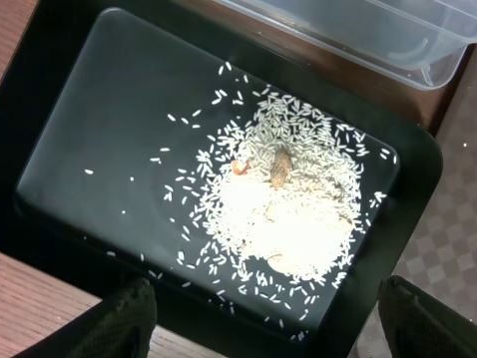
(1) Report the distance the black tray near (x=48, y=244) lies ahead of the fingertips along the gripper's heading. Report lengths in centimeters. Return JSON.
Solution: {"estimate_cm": 11.5}
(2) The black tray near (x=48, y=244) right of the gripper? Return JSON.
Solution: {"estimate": false}
